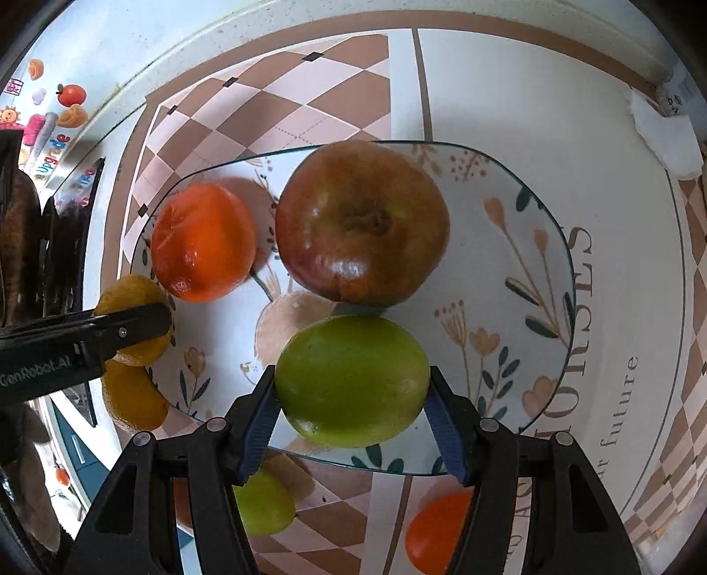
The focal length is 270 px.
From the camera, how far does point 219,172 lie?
0.453ft

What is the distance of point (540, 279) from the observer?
105 millimetres

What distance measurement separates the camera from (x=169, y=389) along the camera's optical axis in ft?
0.50

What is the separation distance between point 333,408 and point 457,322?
0.07 m

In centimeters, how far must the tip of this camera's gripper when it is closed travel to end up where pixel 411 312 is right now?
4.1

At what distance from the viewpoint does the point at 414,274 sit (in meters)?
0.09

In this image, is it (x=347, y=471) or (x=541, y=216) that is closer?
(x=541, y=216)

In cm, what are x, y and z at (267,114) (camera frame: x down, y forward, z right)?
(-13.7, 16.1, -6.2)

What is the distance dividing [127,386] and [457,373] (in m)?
0.21

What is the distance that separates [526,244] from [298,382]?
0.379 feet

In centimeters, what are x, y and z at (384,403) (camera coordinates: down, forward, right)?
(3.4, 8.6, 1.1)

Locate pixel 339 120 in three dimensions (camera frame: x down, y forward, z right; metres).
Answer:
(-0.116, 0.148, -0.008)

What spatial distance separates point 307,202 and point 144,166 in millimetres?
256

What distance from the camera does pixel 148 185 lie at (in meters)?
0.19

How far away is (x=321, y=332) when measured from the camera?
3.87 inches

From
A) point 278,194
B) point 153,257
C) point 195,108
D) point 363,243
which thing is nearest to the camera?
point 363,243

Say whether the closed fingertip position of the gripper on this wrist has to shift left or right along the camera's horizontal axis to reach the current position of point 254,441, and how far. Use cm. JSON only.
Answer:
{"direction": "left", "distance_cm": 3.0}

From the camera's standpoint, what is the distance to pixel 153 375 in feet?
0.50

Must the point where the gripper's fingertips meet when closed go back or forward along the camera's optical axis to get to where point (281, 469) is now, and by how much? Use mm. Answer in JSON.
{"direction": "forward", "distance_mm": 30}

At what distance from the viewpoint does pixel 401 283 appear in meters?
0.09

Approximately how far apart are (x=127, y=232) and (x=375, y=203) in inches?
10.47

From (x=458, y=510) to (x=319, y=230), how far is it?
152mm

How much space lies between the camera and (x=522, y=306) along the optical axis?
0.11 metres

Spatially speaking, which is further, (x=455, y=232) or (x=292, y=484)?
(x=292, y=484)

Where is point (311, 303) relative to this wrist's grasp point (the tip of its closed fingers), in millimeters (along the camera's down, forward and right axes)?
(-35, 15, -22)

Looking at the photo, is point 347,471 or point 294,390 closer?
point 294,390

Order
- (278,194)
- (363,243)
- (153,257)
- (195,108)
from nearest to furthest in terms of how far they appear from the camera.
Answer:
(363,243) < (153,257) < (278,194) < (195,108)
